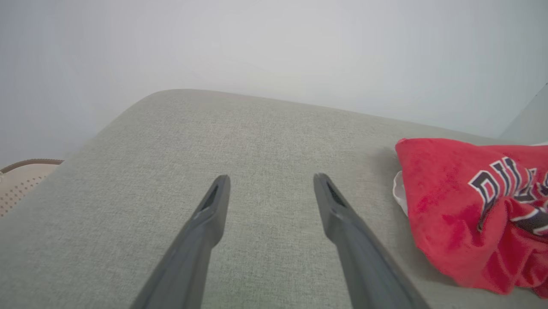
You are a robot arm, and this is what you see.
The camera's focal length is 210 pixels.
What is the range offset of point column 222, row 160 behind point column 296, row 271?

0.096 meters.

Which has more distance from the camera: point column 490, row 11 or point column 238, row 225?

That would be point column 490, row 11.

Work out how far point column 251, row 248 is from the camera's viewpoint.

Close to 0.194 meters.

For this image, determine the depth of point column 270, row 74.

The camera is 0.584 meters from point column 270, row 74.

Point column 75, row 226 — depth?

0.198 meters, roughly.

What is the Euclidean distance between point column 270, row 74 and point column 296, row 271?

Around 0.508 meters, point to point.

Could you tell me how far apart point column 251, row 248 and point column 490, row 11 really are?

Approximately 0.722 meters.

